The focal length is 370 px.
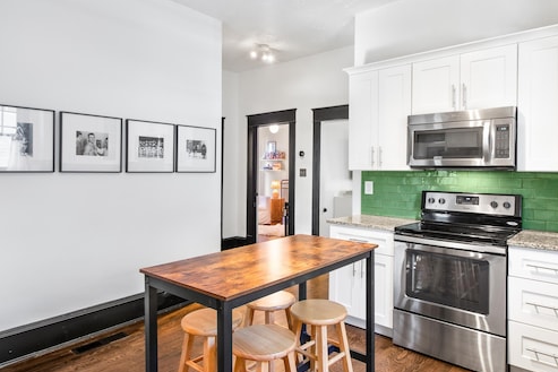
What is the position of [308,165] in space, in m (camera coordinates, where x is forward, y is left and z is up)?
(5.22, -0.42, 0.29)

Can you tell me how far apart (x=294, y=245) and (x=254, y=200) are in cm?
378

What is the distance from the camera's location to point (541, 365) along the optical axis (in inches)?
90.3

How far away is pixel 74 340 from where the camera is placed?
2.98m

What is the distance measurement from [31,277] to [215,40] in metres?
2.82

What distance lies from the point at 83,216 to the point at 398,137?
2.76 metres

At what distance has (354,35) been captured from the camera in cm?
411

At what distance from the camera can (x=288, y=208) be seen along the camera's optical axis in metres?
5.59

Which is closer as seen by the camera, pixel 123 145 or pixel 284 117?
pixel 123 145

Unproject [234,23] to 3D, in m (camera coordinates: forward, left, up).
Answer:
(4.12, 0.49, 1.80)

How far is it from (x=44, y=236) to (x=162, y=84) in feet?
5.51

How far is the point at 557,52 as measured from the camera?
2.45 metres

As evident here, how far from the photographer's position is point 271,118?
5.74 m

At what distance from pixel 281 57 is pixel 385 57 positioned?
2018mm

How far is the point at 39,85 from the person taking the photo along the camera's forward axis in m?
2.81

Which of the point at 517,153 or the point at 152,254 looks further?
the point at 152,254

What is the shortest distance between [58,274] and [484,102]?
3.54 meters

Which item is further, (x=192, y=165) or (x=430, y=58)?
(x=192, y=165)

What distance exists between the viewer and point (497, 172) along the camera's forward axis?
2.97 meters

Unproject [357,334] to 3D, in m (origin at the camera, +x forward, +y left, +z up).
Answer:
(3.18, -0.67, -1.28)

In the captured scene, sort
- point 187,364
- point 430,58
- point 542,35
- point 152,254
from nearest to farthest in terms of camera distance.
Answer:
point 187,364, point 542,35, point 430,58, point 152,254

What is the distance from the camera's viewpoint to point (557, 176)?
270 cm

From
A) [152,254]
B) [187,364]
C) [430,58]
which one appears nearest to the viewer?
[187,364]
